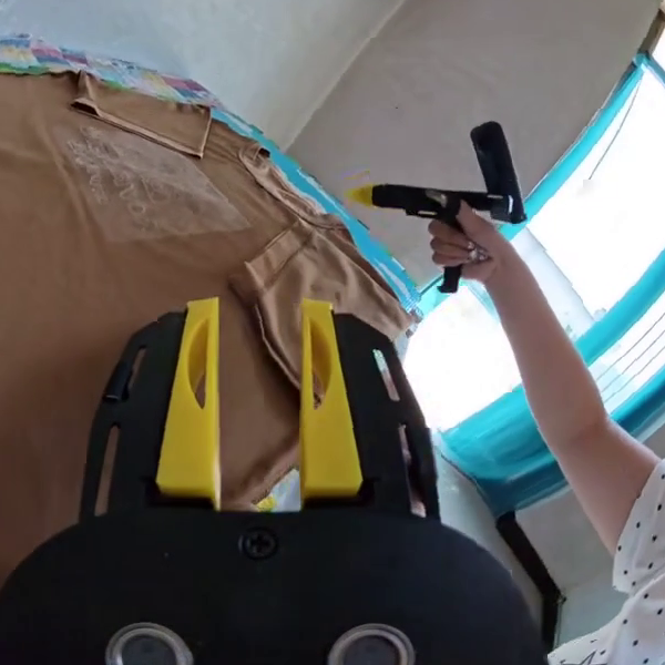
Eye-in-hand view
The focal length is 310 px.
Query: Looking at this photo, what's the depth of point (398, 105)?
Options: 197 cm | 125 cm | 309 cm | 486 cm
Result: 125 cm
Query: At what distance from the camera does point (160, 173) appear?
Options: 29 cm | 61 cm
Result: 29 cm
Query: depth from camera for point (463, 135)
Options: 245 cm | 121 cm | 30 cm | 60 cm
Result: 121 cm
